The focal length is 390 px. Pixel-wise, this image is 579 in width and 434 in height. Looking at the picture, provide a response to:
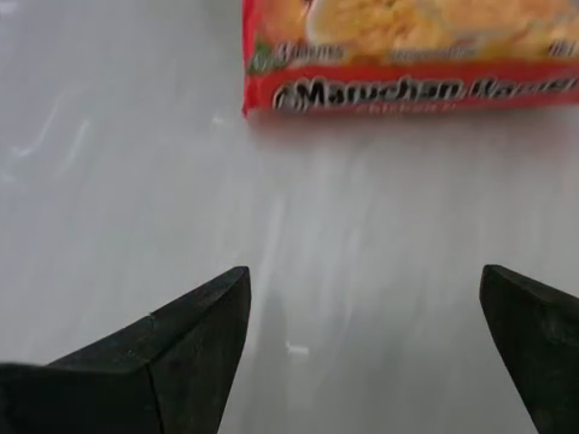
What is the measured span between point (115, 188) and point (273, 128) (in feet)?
0.20

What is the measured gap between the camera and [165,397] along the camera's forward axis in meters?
0.07

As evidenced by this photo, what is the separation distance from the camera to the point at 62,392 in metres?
0.04

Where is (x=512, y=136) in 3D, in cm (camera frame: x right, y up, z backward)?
(8.2, 3.0, -13.5)

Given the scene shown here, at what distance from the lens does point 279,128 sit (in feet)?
0.49

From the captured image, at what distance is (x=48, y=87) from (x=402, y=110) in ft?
0.47

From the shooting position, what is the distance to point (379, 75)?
0.12 meters

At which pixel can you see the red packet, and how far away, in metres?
[449,54], 0.113 metres

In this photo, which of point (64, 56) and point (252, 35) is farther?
point (64, 56)

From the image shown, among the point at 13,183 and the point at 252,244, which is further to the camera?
the point at 13,183

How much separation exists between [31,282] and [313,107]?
113 millimetres

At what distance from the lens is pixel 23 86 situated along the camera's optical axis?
0.559ft

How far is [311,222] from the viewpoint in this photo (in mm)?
134

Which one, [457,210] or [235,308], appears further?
[457,210]

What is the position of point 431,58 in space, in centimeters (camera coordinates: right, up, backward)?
(4.3, 4.8, -11.5)

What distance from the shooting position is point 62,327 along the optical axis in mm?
134

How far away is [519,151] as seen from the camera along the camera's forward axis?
0.435 ft

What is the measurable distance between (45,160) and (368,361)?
139 mm
